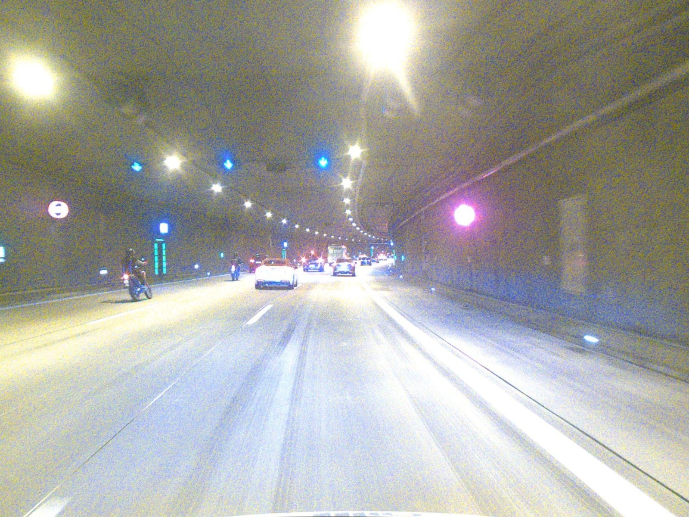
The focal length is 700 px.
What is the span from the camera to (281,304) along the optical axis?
21865 millimetres

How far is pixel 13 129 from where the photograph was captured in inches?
845

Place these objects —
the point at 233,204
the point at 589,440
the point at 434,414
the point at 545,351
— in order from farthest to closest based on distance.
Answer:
the point at 233,204 > the point at 545,351 > the point at 434,414 > the point at 589,440

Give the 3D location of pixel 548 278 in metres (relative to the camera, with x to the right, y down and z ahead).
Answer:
(5.17, 0.47, 17.73)

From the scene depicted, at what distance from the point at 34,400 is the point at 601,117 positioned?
1080 centimetres

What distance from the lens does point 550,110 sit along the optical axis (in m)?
17.2

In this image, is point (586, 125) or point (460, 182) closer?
point (586, 125)

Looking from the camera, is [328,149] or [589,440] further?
[328,149]

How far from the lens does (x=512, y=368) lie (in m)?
9.95

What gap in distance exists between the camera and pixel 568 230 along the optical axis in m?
16.1

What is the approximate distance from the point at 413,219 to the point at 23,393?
4200 centimetres

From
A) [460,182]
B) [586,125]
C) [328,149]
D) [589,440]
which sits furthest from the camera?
[460,182]

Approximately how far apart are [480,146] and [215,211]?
35.3m

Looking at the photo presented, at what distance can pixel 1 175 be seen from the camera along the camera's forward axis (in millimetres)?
22330

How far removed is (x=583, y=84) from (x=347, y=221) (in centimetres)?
6159

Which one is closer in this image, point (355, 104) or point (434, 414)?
point (434, 414)

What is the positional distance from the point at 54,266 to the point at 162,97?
34.6 feet

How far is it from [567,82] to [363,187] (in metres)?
23.6

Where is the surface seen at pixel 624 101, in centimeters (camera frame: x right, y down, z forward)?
(488, -262, 1220)

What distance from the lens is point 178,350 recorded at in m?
11.0

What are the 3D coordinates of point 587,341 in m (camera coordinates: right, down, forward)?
(4.39, 1.43, 12.67)

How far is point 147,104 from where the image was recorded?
1731 centimetres

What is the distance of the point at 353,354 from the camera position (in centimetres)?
1104
